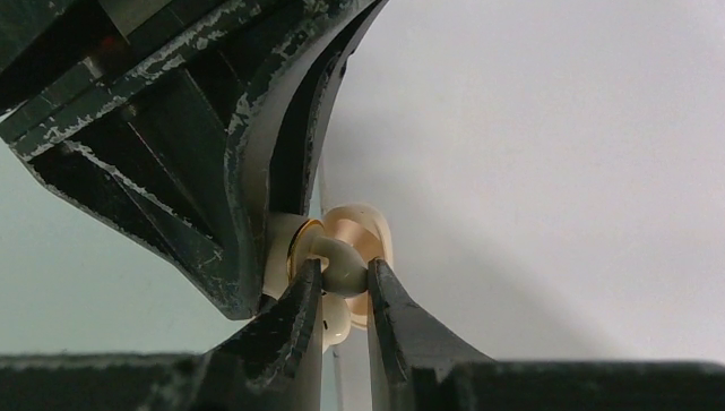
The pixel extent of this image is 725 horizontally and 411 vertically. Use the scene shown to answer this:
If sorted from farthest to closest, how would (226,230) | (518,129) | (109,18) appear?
(518,129) → (226,230) → (109,18)

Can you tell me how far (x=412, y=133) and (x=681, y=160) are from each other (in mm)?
296

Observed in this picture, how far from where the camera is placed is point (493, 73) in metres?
0.57

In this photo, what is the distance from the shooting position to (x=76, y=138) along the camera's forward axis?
0.353 feet

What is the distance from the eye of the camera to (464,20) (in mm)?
588

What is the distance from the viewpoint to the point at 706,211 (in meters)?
0.47

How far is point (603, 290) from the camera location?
530mm

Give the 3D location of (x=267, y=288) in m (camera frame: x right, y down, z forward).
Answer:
(-0.030, 0.026, 0.149)

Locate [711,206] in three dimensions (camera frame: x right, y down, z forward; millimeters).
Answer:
(333, 1, 470)

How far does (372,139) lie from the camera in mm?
668

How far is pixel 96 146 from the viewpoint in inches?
4.37

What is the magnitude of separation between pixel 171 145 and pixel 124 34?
3.3 centimetres

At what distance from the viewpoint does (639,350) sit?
0.52m

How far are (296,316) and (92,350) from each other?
0.40m

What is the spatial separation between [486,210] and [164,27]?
54.3 centimetres

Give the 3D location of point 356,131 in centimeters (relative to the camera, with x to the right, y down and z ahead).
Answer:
(-0.9, -10.2, 68.0)

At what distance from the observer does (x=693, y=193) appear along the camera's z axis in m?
0.48

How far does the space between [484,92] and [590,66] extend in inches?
4.56

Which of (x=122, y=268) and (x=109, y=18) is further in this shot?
(x=122, y=268)

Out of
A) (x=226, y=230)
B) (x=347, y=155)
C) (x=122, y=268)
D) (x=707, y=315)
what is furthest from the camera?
(x=347, y=155)

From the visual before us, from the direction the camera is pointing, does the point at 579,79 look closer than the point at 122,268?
No

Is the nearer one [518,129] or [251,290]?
[251,290]

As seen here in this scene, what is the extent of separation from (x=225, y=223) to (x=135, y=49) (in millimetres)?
53
